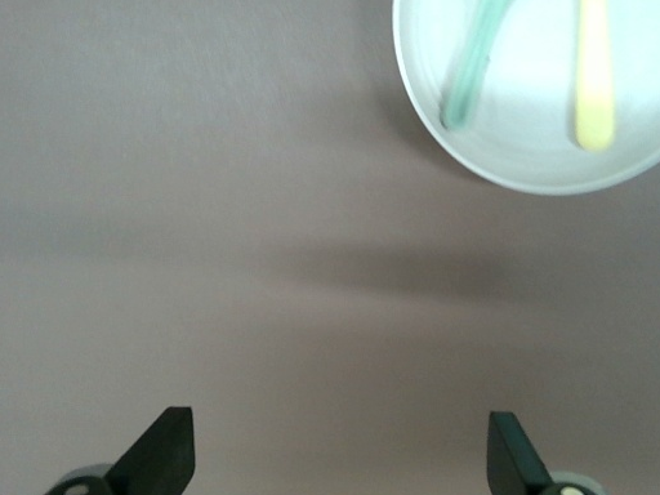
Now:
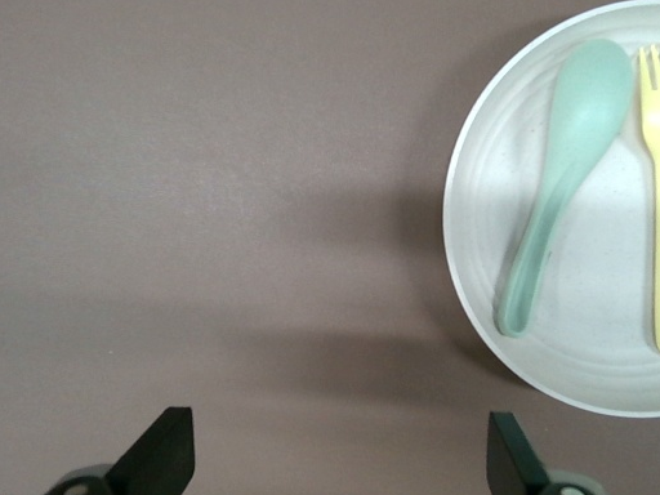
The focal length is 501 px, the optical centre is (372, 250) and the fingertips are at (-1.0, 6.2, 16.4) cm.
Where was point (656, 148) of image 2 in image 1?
out of view
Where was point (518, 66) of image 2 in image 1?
out of view
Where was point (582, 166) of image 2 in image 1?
out of view
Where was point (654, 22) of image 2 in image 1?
out of view
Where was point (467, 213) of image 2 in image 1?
[415, 22]
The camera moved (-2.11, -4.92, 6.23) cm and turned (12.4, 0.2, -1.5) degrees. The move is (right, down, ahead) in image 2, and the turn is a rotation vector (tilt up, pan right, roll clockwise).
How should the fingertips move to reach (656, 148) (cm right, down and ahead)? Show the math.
Same point in image 1: out of view, so can't triangulate
Depth ≈ 25.0 cm
Right of the camera = (x - centre x) × depth / focal length = (656 - 372) × 25.0 / 501 = 14.2 cm
Down from the camera = (y - centre y) × depth / focal length = (148 - 250) × 25.0 / 501 = -5.1 cm
From the fingertips = (right, down, depth) - fingertips = (14.2, -5.1, 25.0) - (-1.0, 6.2, 16.4) = (15.2, -11.3, 8.6) cm
Between the fingers? no
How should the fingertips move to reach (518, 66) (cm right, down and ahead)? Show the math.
Same point in image 1: out of view, so can't triangulate
Depth ≈ 23.6 cm
Right of the camera = (x - centre x) × depth / focal length = (518 - 372) × 23.6 / 501 = 6.9 cm
Down from the camera = (y - centre y) × depth / focal length = (66 - 250) × 23.6 / 501 = -8.7 cm
From the fingertips = (right, down, depth) - fingertips = (6.9, -8.7, 23.6) - (-1.0, 6.2, 16.4) = (7.9, -14.9, 7.2) cm
Between the fingers? no
